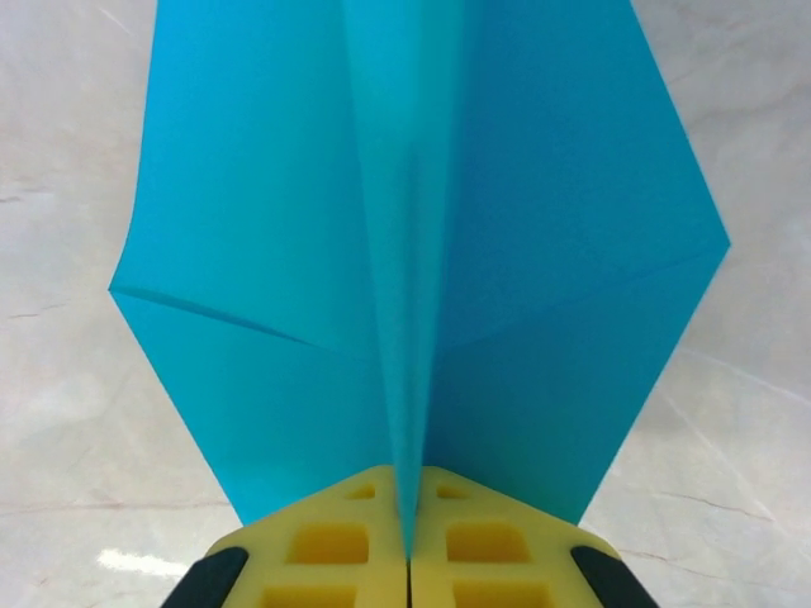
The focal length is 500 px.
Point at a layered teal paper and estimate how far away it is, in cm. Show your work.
Location: (426, 240)
Endpoints: (117, 272), (714, 272)
Span in pixels = 714 - 117 = 597 px
True span ~ 12.5 cm
Depth = focal length * true span / span in pixels = 500 * 12.5 / 597 = 10.5 cm
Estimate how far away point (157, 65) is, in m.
0.098
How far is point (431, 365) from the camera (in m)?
0.104
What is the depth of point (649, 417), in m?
0.105
